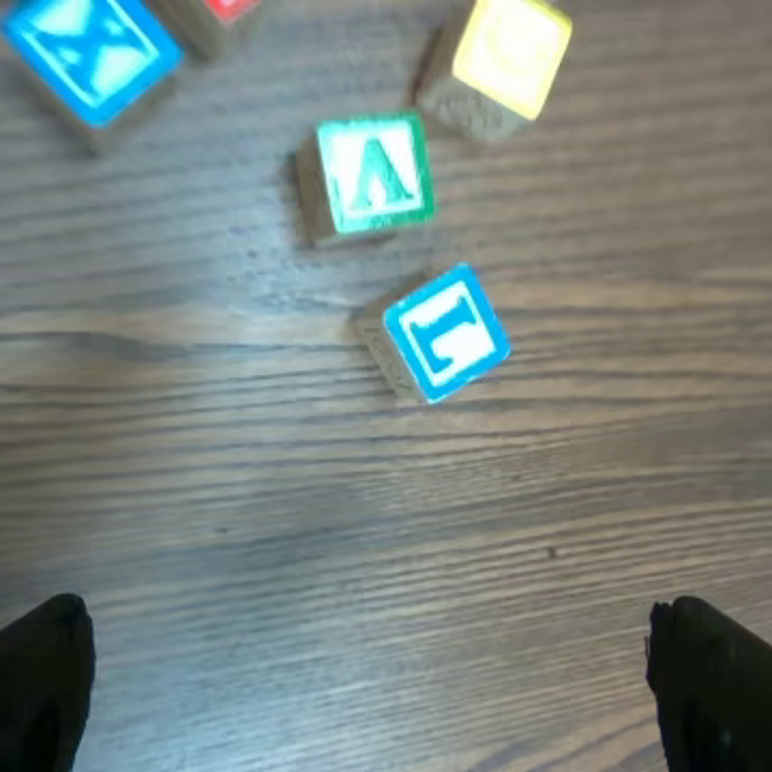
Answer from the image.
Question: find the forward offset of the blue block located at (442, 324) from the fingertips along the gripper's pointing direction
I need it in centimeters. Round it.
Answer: 11 centimetres forward.

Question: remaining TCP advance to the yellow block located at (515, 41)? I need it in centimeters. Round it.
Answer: Estimated 15 centimetres.

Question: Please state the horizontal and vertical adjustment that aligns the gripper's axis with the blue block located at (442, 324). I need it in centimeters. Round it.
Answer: It needs 2 centimetres right and 0 centimetres up.

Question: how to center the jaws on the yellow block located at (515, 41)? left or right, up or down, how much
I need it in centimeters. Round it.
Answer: 4 centimetres right and 7 centimetres up, then it's aligned.

